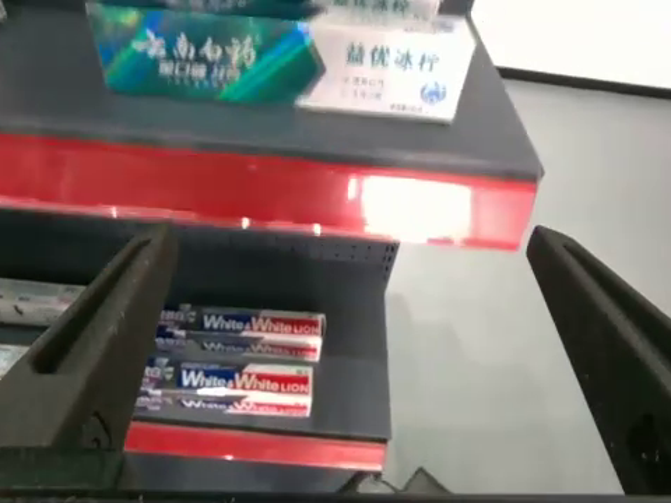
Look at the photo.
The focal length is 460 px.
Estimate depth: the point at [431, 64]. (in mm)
263 millimetres

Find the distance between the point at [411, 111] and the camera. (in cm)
28.2 centimetres

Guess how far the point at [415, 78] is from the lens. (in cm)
26.9 centimetres

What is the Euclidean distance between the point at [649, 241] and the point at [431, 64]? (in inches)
80.4 inches

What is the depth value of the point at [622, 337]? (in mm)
87 millimetres

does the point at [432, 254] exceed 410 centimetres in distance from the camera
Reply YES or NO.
NO

